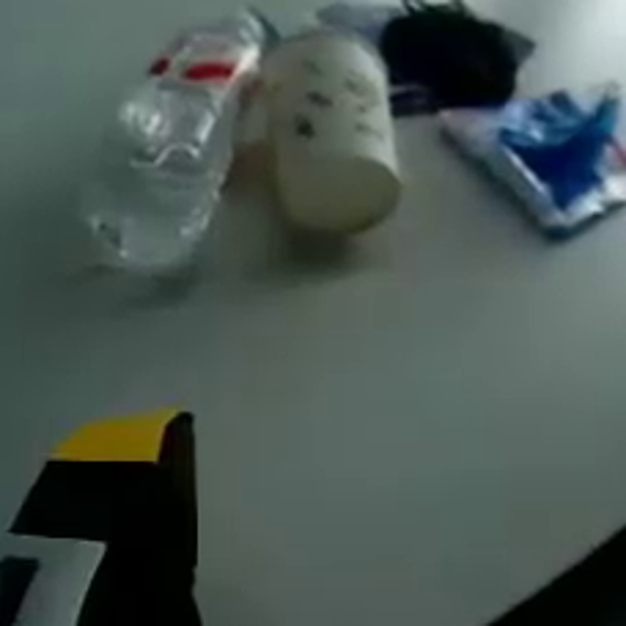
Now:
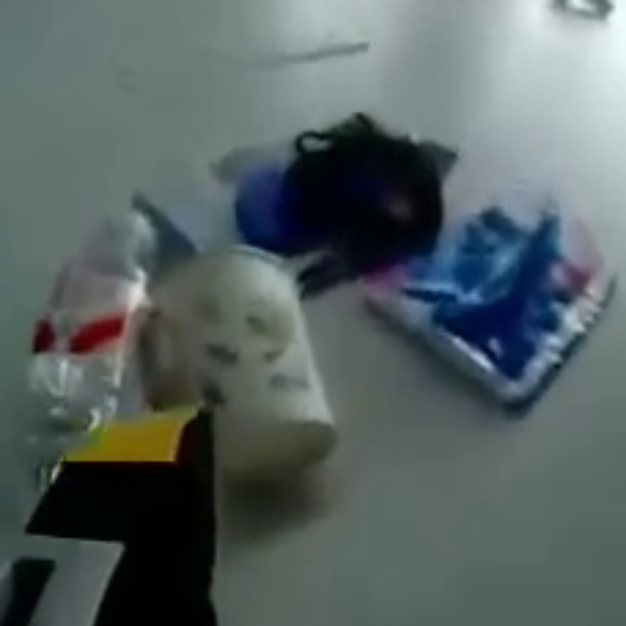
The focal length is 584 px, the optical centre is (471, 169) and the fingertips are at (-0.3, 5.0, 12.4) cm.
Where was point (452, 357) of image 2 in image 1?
[508, 178]
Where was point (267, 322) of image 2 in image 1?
[361, 88]
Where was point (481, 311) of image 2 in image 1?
[540, 149]
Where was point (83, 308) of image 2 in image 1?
[199, 55]
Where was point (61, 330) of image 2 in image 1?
[177, 65]
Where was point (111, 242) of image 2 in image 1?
[226, 26]
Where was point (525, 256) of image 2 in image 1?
[584, 126]
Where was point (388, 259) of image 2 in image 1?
[464, 104]
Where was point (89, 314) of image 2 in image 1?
[203, 58]
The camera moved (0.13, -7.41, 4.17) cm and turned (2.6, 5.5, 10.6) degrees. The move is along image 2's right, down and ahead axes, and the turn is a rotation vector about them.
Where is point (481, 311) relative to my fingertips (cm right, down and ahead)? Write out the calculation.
In image 1: (540, 149)
Lens distortion: small
With the camera's turn undone = (540, 149) rotated by (-2.6, -5.5, -10.6) degrees = (482, 168)
Parallax in y = 168 - 311 = -143 px
Pixels from centre = 168 - 169 = -1 px
Depth = (focal length * move down - pixels from centre * move ahead) / parallax = (584 * (-7.41) - (-1) * 4.17) / (-143) = (-4327.44 - (-4.17)) / (-143) = -4323.27 / (-143) = 30.2 cm
Right of the camera ~ 0.6 cm
Down from the camera ~ 7.5 cm
Offset = (right, down, depth) - fingertips = (0.6, 7.5, 30.2) - (-0.3, 5.0, 12.4) = (0.9, 2.5, 17.8) cm
Would the fingertips close on that exact spot? no
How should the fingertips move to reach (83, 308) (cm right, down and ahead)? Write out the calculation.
In image 1: (199, 55)
Lens distortion: too large to triangulate
Depth by eye ~ 19.7 cm
Right of the camera ~ -16.0 cm
Down from the camera ~ 5.7 cm
Offset = (right, down, depth) - fingertips = (-16.0, 5.7, 19.7) - (-0.3, 5.0, 12.4) = (-15.7, 0.7, 7.3) cm
Would the fingertips close on that exact spot? no
